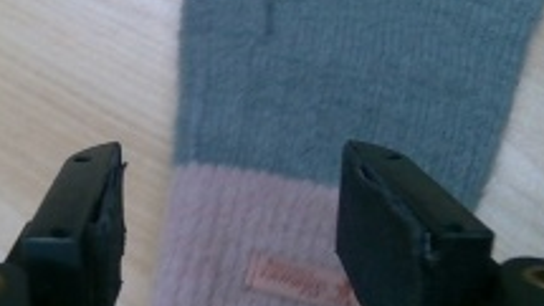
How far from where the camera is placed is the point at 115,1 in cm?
18.8

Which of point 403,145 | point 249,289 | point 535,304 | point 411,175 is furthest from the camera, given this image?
point 403,145

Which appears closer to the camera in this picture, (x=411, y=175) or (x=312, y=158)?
(x=411, y=175)

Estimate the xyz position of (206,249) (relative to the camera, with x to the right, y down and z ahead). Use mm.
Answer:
(-19, 27, 154)

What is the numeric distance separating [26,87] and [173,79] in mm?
51

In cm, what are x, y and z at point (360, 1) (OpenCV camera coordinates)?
(2.8, -5.0, 18.7)

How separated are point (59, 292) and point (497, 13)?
171 millimetres

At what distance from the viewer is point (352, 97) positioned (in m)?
0.174

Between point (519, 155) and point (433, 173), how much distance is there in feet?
0.096

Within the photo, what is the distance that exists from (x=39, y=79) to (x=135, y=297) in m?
0.081

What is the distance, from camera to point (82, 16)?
18.6cm

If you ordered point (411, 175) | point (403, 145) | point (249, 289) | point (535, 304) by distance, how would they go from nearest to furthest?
point (535, 304), point (411, 175), point (249, 289), point (403, 145)

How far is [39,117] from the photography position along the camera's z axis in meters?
0.177

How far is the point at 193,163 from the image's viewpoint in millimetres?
161

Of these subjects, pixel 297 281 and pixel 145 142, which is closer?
pixel 297 281

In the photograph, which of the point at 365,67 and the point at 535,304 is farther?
the point at 365,67

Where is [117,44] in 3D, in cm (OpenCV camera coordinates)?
(-5.4, -3.8, 18.4)

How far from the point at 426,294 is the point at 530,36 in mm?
146

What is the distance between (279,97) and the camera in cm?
17.2

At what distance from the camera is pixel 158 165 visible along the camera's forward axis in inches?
6.95

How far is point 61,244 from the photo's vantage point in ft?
0.222

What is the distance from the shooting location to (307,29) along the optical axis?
18.1cm
